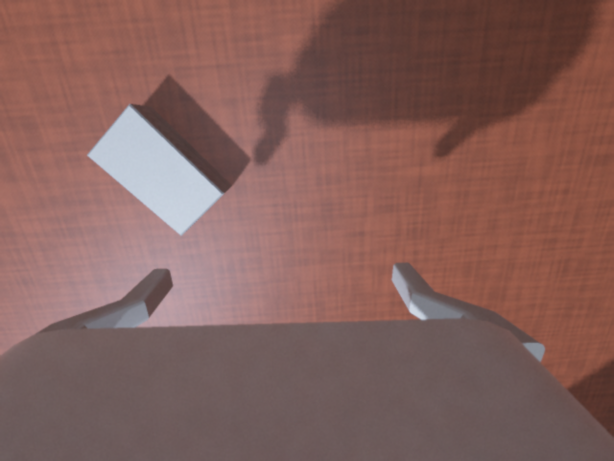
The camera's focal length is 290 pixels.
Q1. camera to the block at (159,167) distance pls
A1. 6.4 inches.

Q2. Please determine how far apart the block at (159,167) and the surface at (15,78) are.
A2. 4.0 inches.

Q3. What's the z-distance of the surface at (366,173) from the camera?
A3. 7.7 inches.

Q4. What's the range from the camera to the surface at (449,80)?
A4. 7.0 inches.

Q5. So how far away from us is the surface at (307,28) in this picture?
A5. 6.5 inches.

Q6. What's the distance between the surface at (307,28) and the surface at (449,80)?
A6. 3.6 inches.

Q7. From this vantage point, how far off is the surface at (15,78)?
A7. 6.6 inches.

